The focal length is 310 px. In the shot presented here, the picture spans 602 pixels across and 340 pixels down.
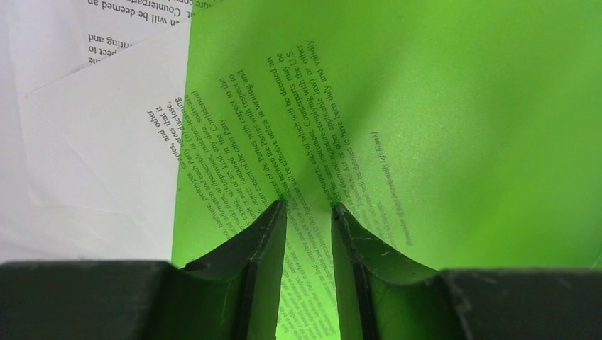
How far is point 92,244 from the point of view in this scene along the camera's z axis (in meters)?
0.154

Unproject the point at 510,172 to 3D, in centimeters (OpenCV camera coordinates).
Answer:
(10.2, 0.1, 15.1)

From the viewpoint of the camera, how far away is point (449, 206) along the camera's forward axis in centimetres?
15.7

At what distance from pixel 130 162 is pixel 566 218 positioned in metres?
0.224

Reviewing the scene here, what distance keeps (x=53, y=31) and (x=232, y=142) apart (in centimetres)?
7.8

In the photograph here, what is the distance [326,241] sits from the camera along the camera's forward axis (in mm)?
162

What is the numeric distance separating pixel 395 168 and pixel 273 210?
6.2 cm

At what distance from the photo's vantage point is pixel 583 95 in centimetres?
13.7

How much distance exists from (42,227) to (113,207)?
1.49 inches

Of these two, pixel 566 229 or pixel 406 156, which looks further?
pixel 566 229

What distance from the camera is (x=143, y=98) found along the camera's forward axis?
0.415ft

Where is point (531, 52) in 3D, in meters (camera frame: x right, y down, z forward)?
(0.095, -0.050, 0.127)

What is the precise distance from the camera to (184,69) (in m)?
0.123

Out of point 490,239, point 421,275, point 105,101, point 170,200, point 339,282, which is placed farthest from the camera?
point 490,239

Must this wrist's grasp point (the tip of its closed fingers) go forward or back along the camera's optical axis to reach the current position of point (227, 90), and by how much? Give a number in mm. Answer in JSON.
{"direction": "back", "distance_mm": 22}

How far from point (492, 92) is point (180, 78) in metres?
0.133

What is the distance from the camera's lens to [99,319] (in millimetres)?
30

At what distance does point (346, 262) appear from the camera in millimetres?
83

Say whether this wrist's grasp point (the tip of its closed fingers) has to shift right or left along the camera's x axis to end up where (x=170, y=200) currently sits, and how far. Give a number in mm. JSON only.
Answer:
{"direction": "left", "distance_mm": 65}

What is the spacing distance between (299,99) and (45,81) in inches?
4.03

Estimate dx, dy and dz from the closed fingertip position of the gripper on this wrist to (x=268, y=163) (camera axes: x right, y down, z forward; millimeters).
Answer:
(-17, -22, -7)

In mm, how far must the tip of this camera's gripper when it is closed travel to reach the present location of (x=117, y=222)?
93

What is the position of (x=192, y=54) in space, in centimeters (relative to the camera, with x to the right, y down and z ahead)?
(-4.5, -4.6, 12.1)

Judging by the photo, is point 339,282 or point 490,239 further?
point 490,239

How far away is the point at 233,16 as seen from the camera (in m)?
0.116

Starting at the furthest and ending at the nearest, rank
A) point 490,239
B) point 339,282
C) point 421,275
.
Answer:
point 490,239 > point 339,282 > point 421,275
